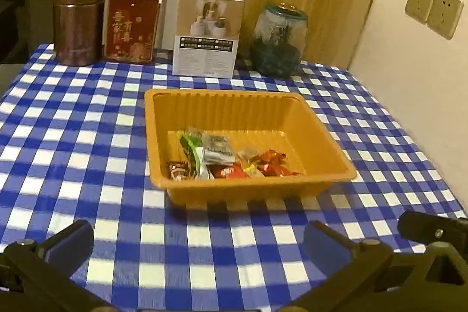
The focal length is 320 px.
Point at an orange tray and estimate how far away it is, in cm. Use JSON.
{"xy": [277, 122], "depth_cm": 55.9}
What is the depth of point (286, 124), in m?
0.558
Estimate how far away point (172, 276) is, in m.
0.325
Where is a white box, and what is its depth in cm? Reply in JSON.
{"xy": [211, 10], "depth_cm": 60.0}
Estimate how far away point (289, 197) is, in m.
0.441
